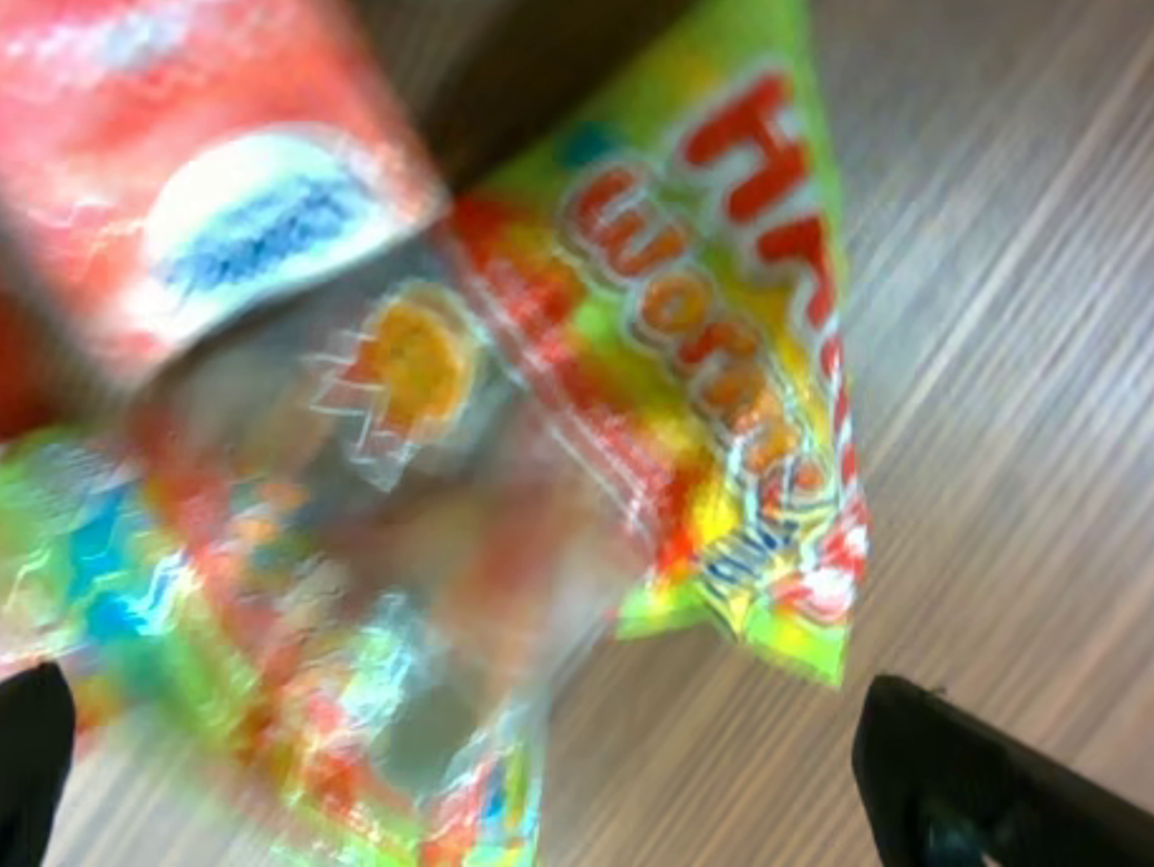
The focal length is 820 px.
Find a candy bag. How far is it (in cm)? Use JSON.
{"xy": [648, 235], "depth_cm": 13.1}
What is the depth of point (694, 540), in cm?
13.7
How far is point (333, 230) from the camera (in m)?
0.13
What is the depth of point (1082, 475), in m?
0.22
